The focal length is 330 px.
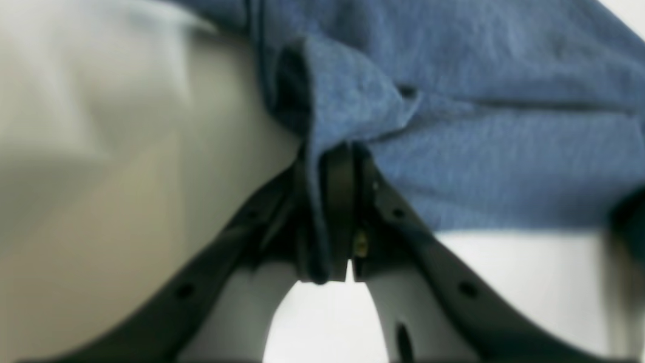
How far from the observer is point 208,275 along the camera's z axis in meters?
0.066

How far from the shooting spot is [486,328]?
5.3 cm

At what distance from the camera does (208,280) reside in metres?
0.065

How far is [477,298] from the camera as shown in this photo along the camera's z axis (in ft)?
0.195

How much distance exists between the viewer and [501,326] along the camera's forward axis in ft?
0.176

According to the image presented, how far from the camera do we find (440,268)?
0.066 m

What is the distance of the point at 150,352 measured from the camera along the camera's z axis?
5.0 cm

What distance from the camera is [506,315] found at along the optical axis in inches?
2.20
